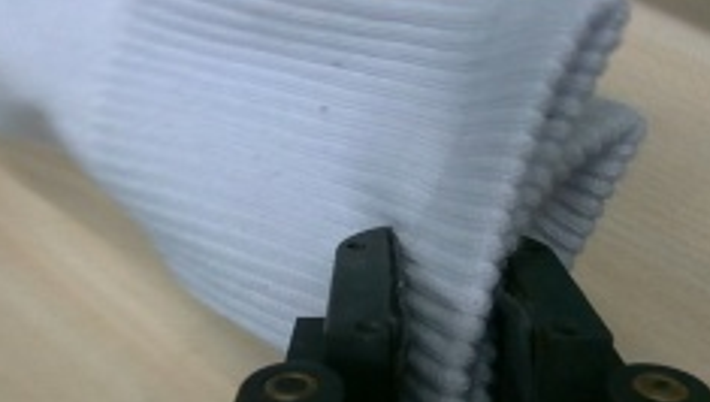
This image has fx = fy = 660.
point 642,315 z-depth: 15.7 centimeters
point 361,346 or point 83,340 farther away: Point 83,340
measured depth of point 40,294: 20.0 centimeters
